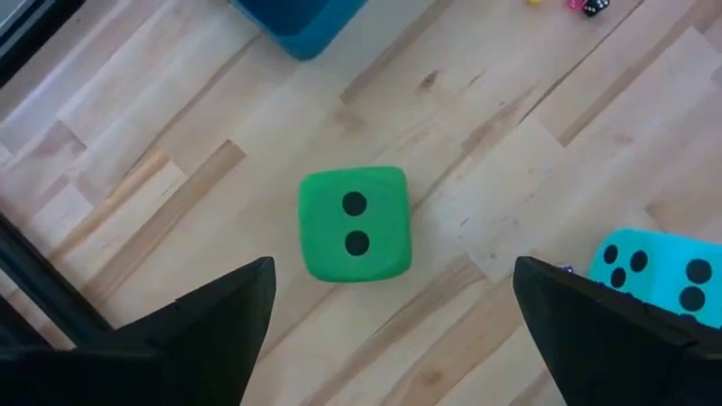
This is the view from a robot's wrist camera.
Q: Tool tip moves 0.06 m along its heading. Still short of the bright green die afterwards?
A: Yes
Q: Is the bright green die right of the gripper or left of it?
A: Left
